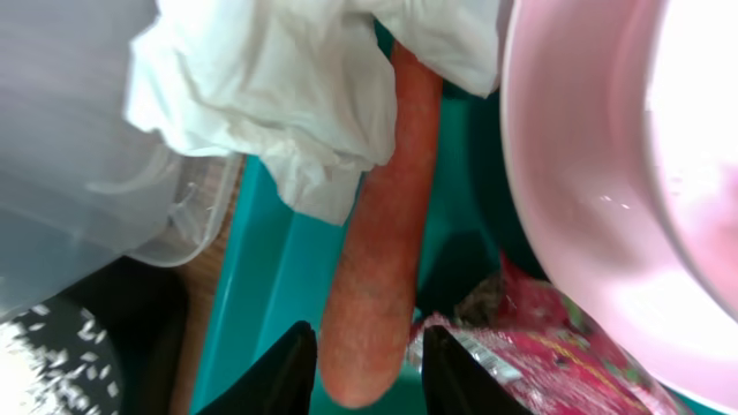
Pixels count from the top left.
Is the point at [179, 47] more distant from the camera than 0.1 meters?

No.

Is the point at [624, 205] more distant from the camera than 0.05 meters?

Yes.

Is the point at [290, 258] more distant from the camera than 0.06 meters?

Yes.

Is the point at [625, 224] more distant from the camera than 0.21 meters?

No.

Is the point at [88, 83] more distant from the camera than 0.06 meters?

Yes.

